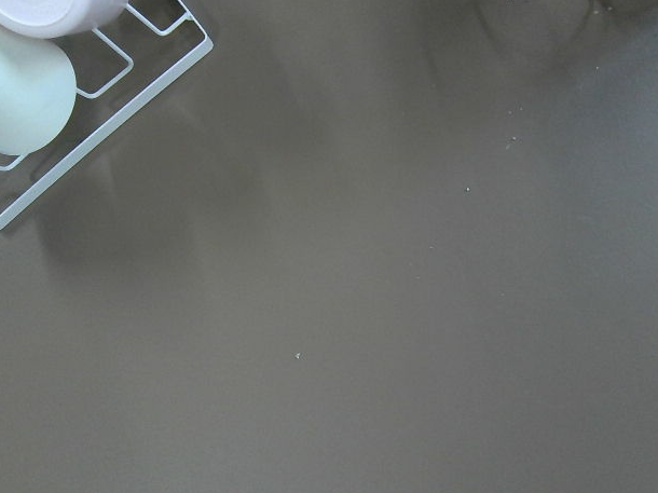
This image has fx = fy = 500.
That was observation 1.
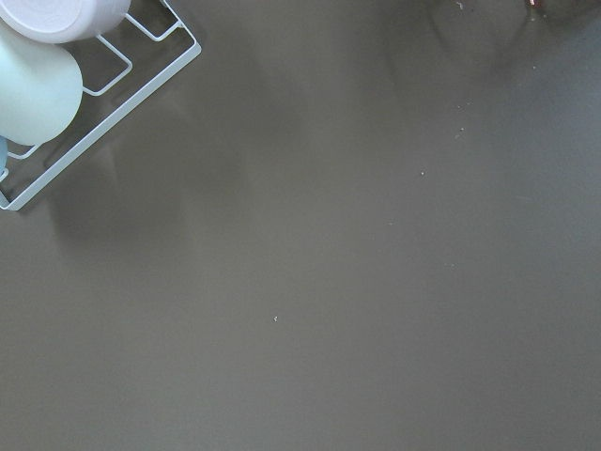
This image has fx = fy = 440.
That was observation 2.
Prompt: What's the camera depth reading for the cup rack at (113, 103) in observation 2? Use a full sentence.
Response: The cup rack at (113, 103) in observation 2 lies at roughly 394 mm from the camera.

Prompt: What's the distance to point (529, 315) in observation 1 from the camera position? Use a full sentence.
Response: The estimated depth of point (529, 315) in observation 1 from the camera is 354 mm.

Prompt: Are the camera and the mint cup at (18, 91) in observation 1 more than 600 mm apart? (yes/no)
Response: no

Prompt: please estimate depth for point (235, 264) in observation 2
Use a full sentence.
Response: The depth at point (235, 264) in observation 2 is 376 mm.

